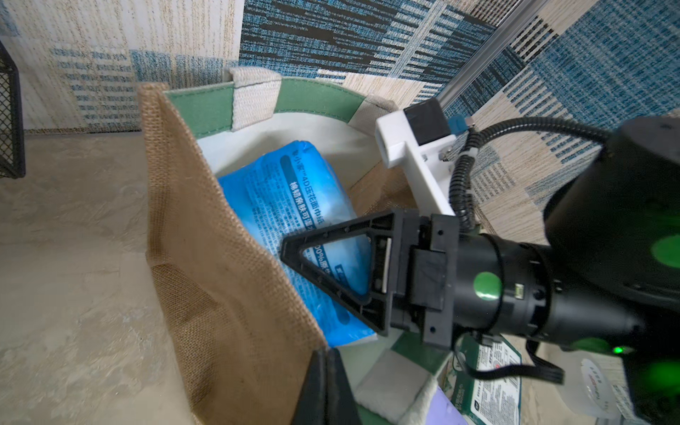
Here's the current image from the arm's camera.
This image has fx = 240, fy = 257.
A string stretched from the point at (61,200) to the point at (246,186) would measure 268 mm.
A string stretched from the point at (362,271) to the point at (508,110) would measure 626 mm.
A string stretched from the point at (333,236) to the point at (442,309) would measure 66 mm.
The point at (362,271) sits 145 mm from the camera.
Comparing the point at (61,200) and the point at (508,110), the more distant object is the point at (508,110).
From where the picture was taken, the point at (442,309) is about 114 mm away.
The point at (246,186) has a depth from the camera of 166 mm.
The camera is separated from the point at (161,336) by 254 mm.
